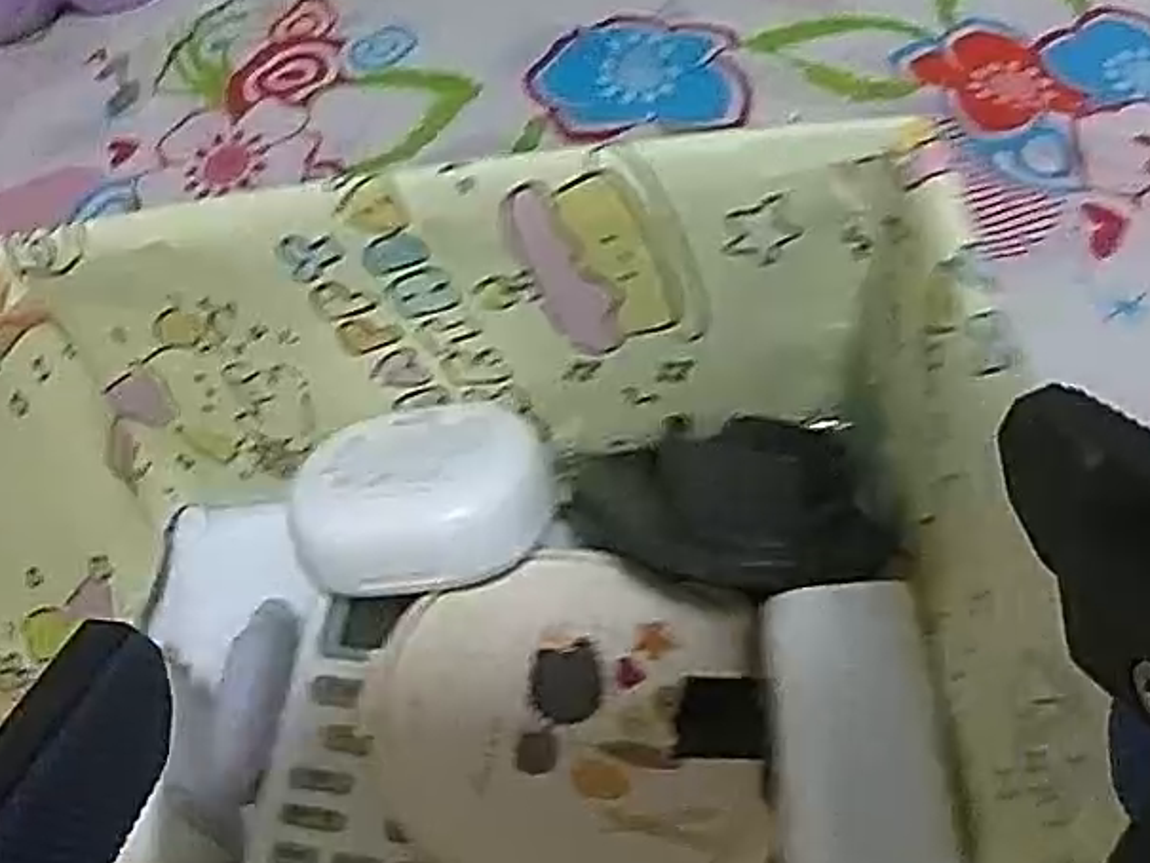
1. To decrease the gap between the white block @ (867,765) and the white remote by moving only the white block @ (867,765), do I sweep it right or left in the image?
left
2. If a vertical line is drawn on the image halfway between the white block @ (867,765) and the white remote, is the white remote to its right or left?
left
